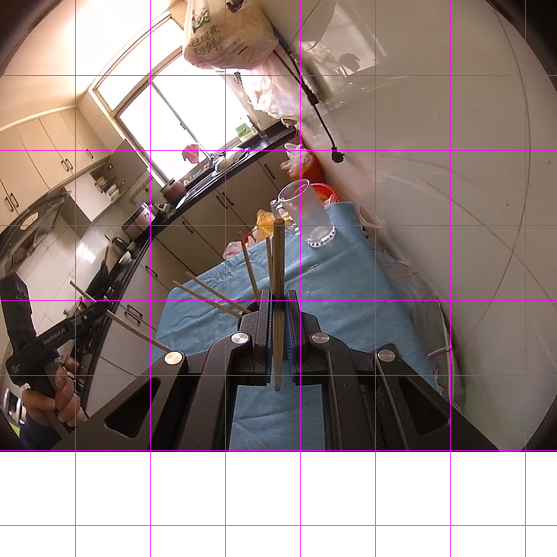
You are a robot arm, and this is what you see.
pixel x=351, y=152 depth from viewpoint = 522 mm
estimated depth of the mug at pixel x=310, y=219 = 475 mm
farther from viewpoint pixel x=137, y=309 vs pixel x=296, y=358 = Pixel x=137, y=309
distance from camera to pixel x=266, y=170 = 1430 mm
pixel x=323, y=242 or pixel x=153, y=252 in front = Pixel x=323, y=242
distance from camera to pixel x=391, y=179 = 369 mm
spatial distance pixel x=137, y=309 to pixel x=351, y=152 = 1448 mm
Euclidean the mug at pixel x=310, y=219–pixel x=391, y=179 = 202 mm
